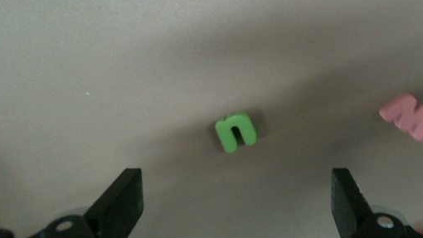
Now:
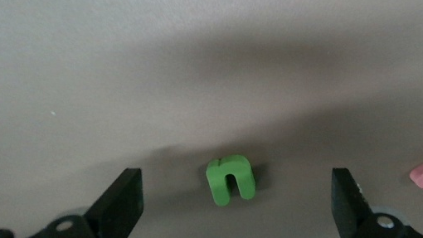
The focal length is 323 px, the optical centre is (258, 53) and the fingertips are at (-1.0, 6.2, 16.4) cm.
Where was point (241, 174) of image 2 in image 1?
[244, 126]
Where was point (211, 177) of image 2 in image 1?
[220, 130]
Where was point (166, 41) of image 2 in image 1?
[171, 25]
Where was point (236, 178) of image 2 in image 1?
[240, 129]
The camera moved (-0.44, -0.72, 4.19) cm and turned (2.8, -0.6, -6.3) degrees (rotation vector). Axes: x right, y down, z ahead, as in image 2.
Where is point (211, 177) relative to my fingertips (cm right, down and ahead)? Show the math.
In image 1: (220, 130)
Lens distortion: small
With the camera's turn undone = (220, 130) rotated by (-2.8, 0.6, 6.3) degrees = (214, 142)
Parallax in y = 142 - 177 = -35 px
Pixels from centre = 142 - 53 = 89 px
Depth = (focal length × move down - pixels from centre × move ahead) / parallax = (323 × (-0.72) - 89 × 4.19) / (-35) = (-232.56 - 372.91) / (-35) = -605.47 / (-35) = 17.3 cm
Right of the camera = (x - centre x) × depth / focal length = (211 - 258) × 17.3 / 323 = -2.5 cm
Down from the camera = (y - centre y) × depth / focal length = (177 - 53) × 17.3 / 323 = 6.6 cm
Offset = (right, down, depth) - fingertips = (-2.5, 6.6, 17.3) - (-1.0, 6.2, 16.4) = (-1.5, 0.4, 0.9) cm
Between the fingers? maybe
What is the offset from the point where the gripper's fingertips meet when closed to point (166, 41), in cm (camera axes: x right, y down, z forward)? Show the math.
In image 1: (171, 25)
Lens distortion: small
With the camera's turn undone = (171, 25) rotated by (-2.8, 0.6, 6.3) degrees = (178, 32)
Parallax in x = 178 - 166 = 12 px
Pixels from centre = 178 - 258 = -80 px
Depth = (focal length × move right - pixels from centre × move ahead) / parallax = (323 × (-0.44) - (-80) × 4.19) / 12 = (-142.12 - (-335.2)) / 12 = 193.08 / 12 = 16.1 cm
Right of the camera = (x - centre x) × depth / focal length = (166 - 258) × 16.1 / 323 = -4.6 cm
Down from the camera = (y - centre y) × depth / focal length = (41 - 53) × 16.1 / 323 = -0.6 cm
Offset = (right, down, depth) - fingertips = (-4.6, -0.6, 16.1) - (-1.0, 6.2, 16.4) = (-3.6, -6.8, -0.3) cm
Between the fingers? no
